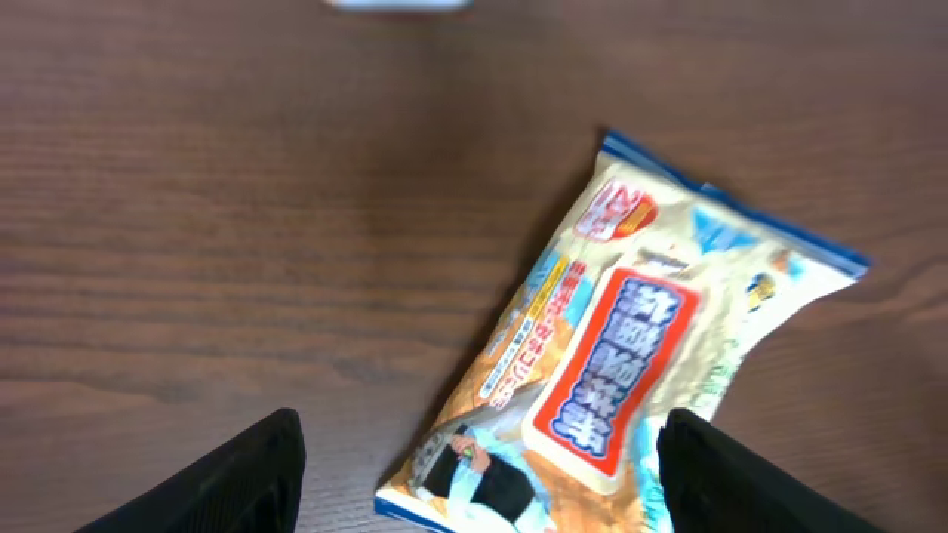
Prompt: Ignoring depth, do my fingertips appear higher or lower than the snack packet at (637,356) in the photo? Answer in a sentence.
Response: The fingertips are lower in the photo.

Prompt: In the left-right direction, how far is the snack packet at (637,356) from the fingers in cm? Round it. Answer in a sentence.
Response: To line the gripper up with the snack packet at (637,356), it needs to move 7 cm right.

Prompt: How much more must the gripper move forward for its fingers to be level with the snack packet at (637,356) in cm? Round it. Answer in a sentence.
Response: The along-axis distance from the fingertips to the snack packet at (637,356) works out to 9 cm.

